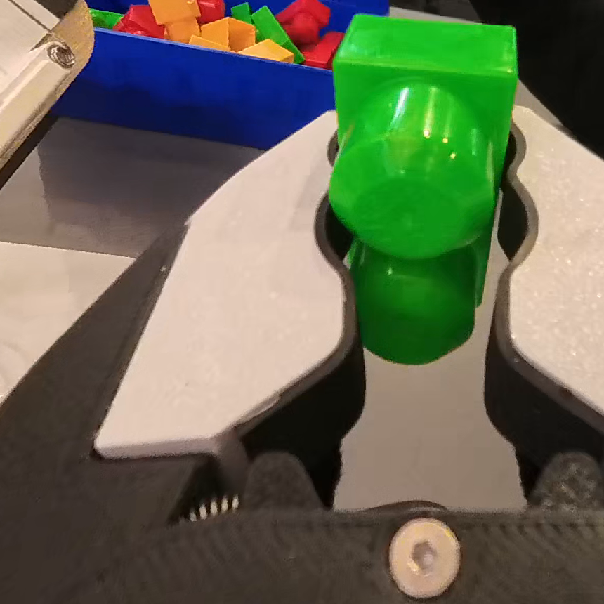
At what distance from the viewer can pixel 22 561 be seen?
0.218ft

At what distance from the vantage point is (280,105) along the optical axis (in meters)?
0.438

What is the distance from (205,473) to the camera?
0.233 feet

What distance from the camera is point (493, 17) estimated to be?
0.417 metres

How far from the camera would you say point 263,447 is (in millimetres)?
73

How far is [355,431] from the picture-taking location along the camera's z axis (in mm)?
366

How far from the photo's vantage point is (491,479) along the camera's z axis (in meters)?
0.351

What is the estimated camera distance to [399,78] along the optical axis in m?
0.086
